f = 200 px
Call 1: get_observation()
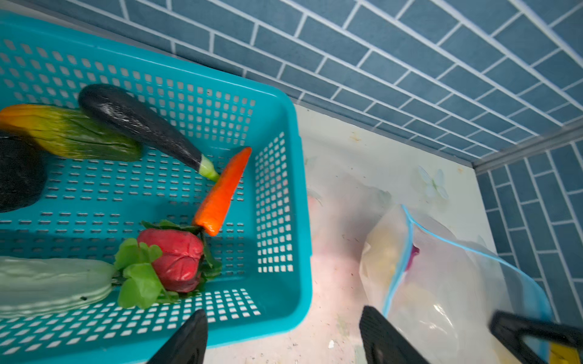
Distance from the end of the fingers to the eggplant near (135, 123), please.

24 cm

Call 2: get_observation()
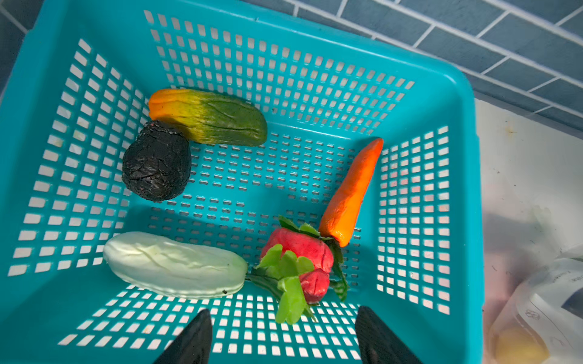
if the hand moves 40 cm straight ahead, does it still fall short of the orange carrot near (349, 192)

no

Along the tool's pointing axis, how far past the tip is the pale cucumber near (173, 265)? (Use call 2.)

8 cm

